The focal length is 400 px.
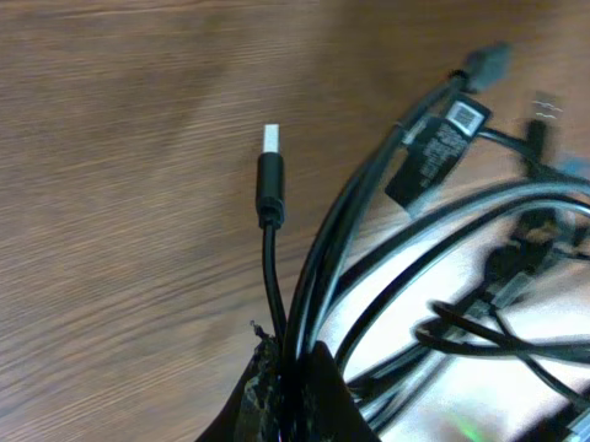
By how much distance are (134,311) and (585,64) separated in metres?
0.421

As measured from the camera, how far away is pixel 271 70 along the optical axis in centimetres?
21.7

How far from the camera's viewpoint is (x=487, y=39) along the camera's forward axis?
288 mm

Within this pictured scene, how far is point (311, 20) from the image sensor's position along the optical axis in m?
0.221

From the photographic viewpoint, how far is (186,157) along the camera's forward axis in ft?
0.677

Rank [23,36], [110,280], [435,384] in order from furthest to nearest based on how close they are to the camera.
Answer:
[435,384] → [110,280] → [23,36]

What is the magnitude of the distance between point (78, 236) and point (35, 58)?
0.079 m

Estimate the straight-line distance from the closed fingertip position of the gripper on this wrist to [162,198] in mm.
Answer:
137

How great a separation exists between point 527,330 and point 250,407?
441mm

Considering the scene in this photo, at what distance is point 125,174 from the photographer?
0.195 metres

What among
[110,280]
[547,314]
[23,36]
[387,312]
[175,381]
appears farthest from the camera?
[547,314]

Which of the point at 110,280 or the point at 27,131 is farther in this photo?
the point at 110,280

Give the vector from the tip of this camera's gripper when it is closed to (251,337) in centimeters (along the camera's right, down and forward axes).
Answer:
(-2.8, 3.9, 15.6)

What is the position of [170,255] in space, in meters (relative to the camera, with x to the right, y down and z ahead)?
(-0.067, 0.019, 0.214)

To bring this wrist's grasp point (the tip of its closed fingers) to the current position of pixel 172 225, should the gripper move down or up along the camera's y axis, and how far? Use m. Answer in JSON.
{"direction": "up", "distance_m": 0.031}

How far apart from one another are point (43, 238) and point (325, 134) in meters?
0.158

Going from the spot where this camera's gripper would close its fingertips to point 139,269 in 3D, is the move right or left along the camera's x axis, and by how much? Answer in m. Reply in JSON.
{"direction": "left", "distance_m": 0.081}

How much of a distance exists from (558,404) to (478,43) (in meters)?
0.463

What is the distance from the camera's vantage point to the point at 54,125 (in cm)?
17.6

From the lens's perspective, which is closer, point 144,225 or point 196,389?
point 144,225

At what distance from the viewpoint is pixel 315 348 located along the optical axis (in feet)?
0.285

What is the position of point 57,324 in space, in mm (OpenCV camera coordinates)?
(-116, 51, 195)

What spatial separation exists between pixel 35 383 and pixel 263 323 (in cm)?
12.3

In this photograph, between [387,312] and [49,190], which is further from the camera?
[387,312]

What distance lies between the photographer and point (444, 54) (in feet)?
0.893

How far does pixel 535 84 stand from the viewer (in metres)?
0.325

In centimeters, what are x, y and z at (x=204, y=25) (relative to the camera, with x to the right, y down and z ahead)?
(-4.4, -9.6, 19.6)
